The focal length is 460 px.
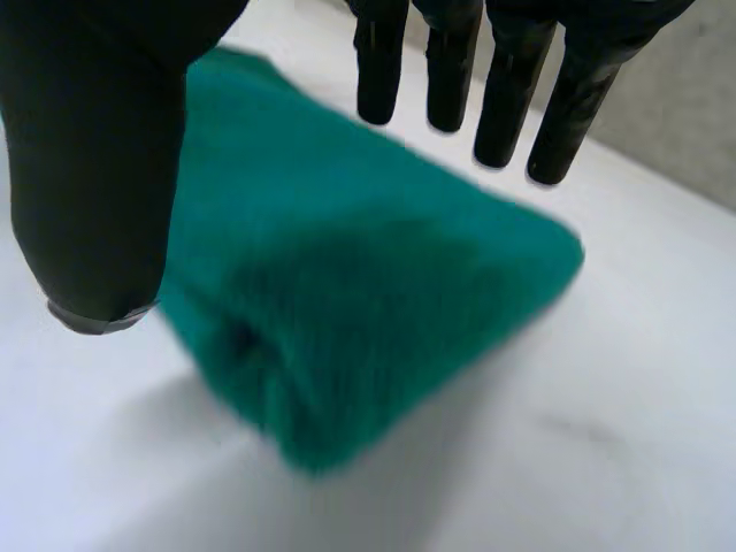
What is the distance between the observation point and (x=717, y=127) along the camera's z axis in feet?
1.697

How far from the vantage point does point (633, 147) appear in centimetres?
58.0

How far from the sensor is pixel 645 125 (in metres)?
0.563

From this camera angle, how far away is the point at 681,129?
1.772ft

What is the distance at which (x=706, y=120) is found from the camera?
0.522 meters

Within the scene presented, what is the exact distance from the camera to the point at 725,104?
20.00 inches

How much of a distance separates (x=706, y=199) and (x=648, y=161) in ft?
0.264

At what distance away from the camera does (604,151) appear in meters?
0.576

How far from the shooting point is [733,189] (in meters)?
0.524

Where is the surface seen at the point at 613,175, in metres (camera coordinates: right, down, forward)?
(0.275, -0.107, 0.496)

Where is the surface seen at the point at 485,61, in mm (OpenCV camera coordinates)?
(182, -315, 674)

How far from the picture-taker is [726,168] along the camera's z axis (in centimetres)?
52.2

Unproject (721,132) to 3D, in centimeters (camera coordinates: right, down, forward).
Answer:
(41.2, -16.1, 51.6)
